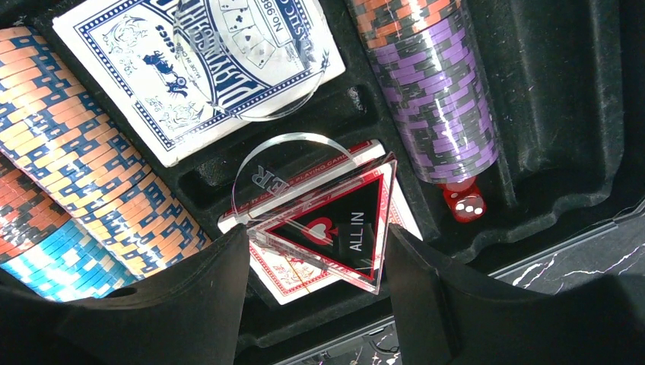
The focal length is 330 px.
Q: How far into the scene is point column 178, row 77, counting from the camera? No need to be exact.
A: 13cm.
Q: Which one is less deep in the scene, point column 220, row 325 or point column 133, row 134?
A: Point column 220, row 325.
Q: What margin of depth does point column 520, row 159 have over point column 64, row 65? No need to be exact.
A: 6cm.
